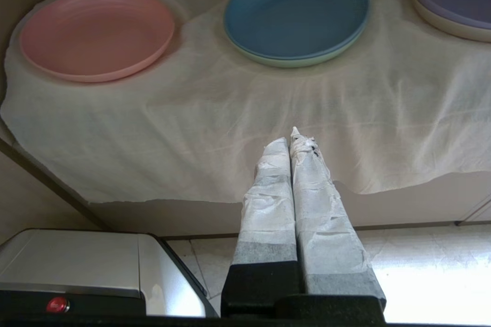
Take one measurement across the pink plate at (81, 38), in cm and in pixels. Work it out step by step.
Physical size ≈ 19.3 cm
Opposite edges: (19, 38), (172, 38)
Size in the image = 172 − 19 = 153 px
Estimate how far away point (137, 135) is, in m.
0.400
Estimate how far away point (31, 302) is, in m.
0.456
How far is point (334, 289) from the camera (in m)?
0.069
